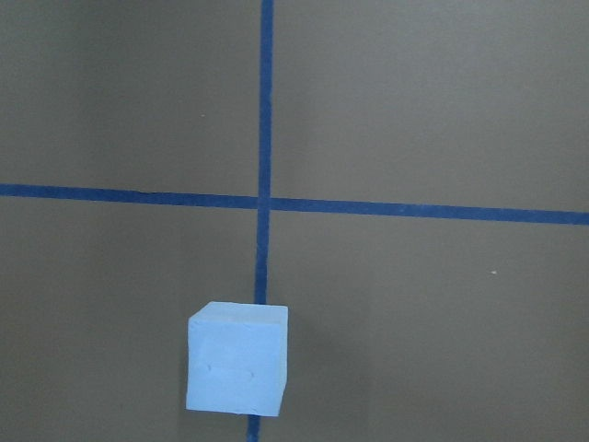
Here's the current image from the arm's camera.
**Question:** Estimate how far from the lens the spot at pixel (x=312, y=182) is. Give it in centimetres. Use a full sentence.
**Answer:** The spot at pixel (x=312, y=182) lies at roughly 33.4 centimetres from the camera.

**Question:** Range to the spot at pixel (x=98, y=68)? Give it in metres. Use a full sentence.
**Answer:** The camera is separated from the spot at pixel (x=98, y=68) by 0.343 metres.

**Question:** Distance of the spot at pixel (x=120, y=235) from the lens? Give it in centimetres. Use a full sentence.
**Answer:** The estimated depth of the spot at pixel (x=120, y=235) from the camera is 34.1 centimetres.

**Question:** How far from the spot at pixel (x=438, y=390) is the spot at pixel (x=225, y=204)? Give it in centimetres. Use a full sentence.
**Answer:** The estimated distance from the spot at pixel (x=438, y=390) to the spot at pixel (x=225, y=204) is 22.1 centimetres.

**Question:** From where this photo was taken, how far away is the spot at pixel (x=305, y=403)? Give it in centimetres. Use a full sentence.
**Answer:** The estimated depth of the spot at pixel (x=305, y=403) from the camera is 33.4 centimetres.

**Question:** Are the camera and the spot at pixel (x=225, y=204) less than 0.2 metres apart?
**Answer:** no

